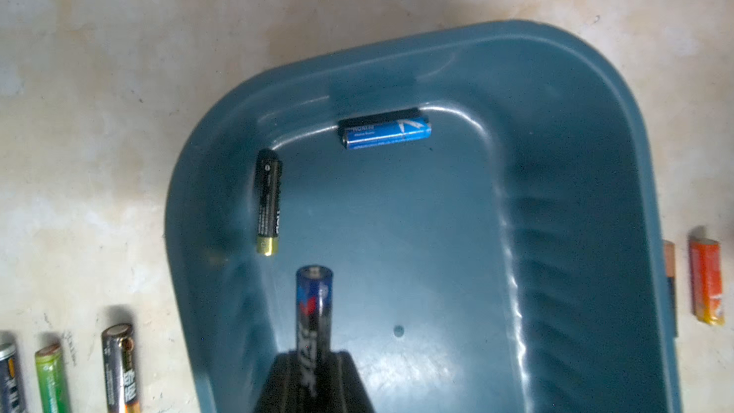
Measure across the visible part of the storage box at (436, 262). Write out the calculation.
Actual size ≈ 16.5 cm
Endpoints: (173, 286), (662, 242)
Size in the image = sqrt((662 - 173)^2 + (286 - 242)^2) = 491 px
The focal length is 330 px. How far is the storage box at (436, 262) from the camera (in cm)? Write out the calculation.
Distance from the camera = focal length * actual size / size in the image = 330 * 16.5 / 491 = 11.1 cm
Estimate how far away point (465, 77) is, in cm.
13.9
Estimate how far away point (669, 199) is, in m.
0.185
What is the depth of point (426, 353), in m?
0.178
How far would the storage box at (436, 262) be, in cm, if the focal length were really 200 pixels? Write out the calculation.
Distance from the camera = focal length * actual size / size in the image = 200 * 16.5 / 491 = 6.7 cm
